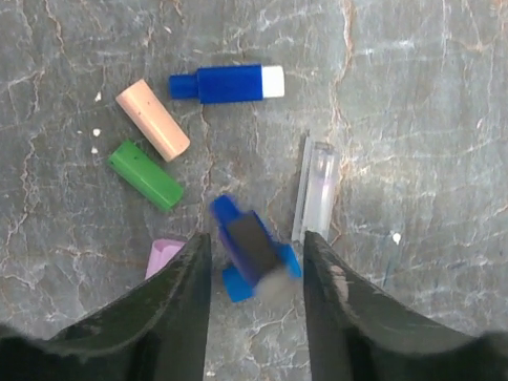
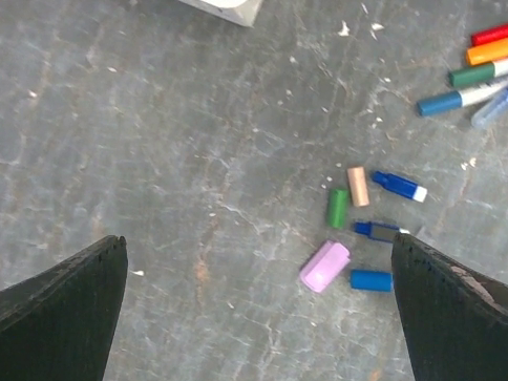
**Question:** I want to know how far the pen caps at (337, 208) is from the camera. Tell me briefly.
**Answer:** Close to 35.7cm.

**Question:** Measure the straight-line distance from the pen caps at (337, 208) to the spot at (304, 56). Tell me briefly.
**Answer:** Around 12.4cm.

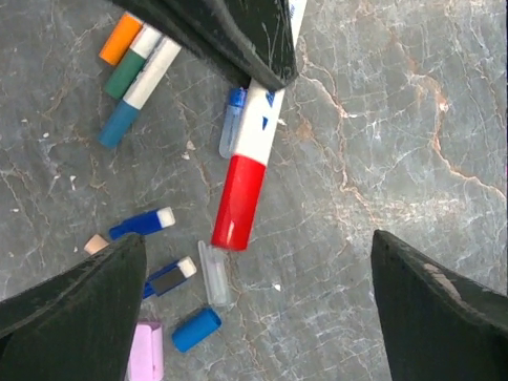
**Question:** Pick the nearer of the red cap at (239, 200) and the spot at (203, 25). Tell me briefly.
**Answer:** The spot at (203, 25) is closest.

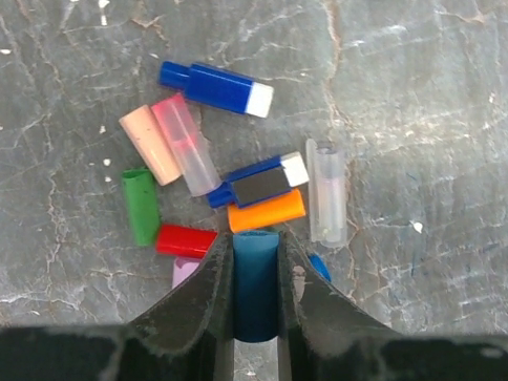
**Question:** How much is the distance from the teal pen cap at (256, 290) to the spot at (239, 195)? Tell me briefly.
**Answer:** Approximately 5.8cm.

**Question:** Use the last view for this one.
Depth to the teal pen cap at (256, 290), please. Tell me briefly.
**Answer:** About 12.4cm from the camera.

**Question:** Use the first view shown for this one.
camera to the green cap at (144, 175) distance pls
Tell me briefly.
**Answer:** Around 17.3cm.

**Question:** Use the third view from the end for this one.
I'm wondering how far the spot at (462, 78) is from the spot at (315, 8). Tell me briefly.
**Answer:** ~12.5cm

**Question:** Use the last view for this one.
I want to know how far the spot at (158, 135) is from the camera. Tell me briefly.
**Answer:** The depth is 17.3cm.

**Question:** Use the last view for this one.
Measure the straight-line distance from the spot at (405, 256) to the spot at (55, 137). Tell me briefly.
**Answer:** roughly 15.5cm

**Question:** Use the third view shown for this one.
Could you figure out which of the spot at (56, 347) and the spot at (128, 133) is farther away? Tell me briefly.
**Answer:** The spot at (128, 133).

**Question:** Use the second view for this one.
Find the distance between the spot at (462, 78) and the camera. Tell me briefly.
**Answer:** Estimated at 33.3cm.

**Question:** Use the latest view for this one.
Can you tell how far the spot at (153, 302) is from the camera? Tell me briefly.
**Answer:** It's roughly 20.9cm from the lens.

